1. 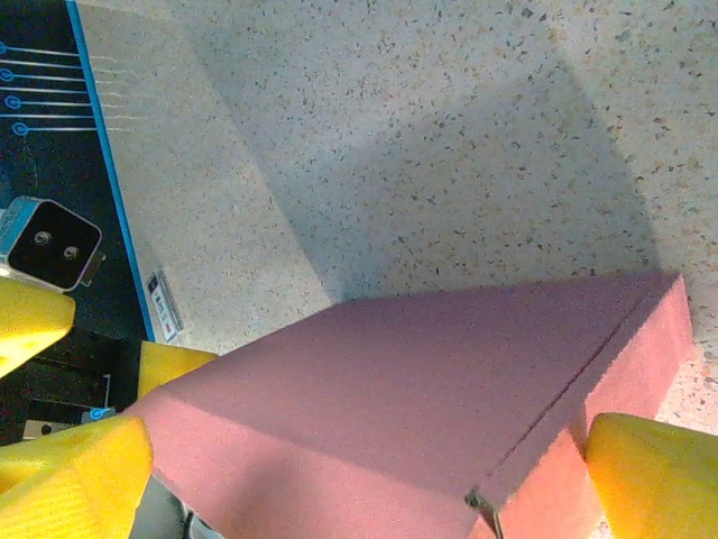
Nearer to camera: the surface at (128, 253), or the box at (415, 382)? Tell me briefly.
The box at (415, 382), by the look of it.
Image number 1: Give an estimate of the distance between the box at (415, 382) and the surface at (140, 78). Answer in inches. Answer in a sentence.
It's about 20 inches.
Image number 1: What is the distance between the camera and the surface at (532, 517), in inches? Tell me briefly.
3 inches, roughly.
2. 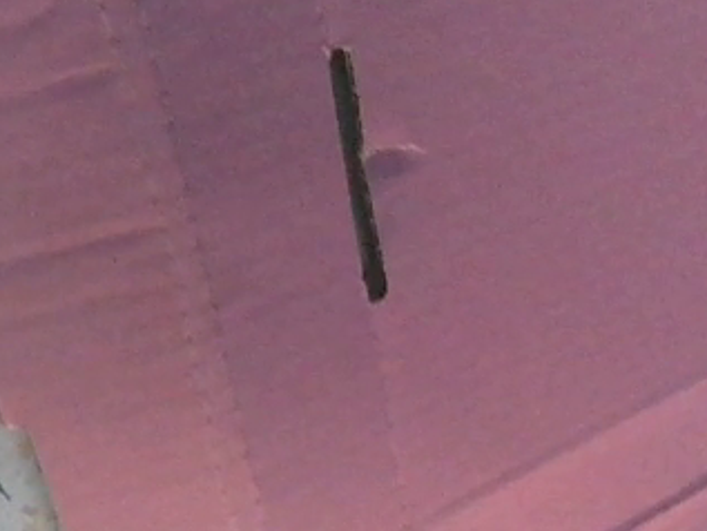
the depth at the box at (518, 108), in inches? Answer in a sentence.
Its depth is about 6 inches.
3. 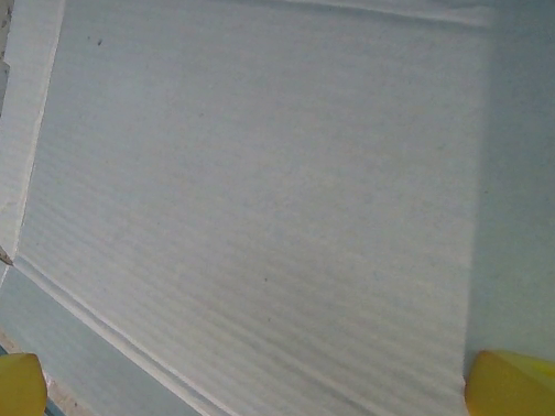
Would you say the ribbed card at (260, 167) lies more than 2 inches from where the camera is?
Yes
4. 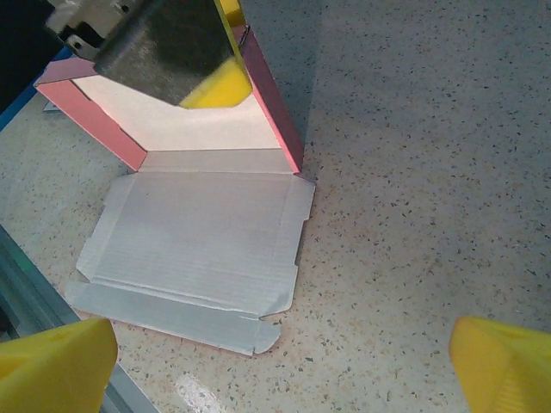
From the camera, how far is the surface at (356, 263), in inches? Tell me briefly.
About 10 inches.
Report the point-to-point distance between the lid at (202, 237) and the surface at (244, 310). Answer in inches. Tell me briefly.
roughly 3 inches
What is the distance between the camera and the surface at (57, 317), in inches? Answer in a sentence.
The depth is 13 inches.
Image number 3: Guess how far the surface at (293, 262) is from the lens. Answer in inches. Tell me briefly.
Approximately 5 inches.
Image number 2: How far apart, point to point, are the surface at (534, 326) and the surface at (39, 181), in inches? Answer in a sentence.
They're about 4 inches apart.
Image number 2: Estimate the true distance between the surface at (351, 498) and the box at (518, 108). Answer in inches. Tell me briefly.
Straight line: 3 inches.
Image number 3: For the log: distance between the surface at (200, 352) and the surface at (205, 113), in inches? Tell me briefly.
roughly 3 inches
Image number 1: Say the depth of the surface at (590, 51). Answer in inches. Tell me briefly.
6 inches.
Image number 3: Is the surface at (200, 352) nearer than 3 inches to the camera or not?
No
